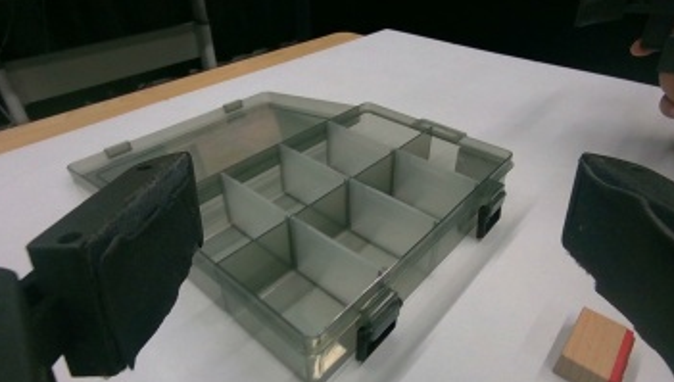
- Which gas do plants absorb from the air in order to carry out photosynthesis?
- Plants absorb carbon dioxide from the air in order to carry out photosynthesis.
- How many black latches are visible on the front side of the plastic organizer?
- Two black latches are visible on the front side of the organizer.
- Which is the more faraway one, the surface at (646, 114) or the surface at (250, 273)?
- The surface at (646, 114)
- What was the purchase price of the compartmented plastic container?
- The purchase price of the container cannot be determined from the photo.
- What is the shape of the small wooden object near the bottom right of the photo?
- The small wooden object is shaped like a rectangular block.
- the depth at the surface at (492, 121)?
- About 41.5 cm
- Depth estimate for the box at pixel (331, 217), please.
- About 25.7 cm
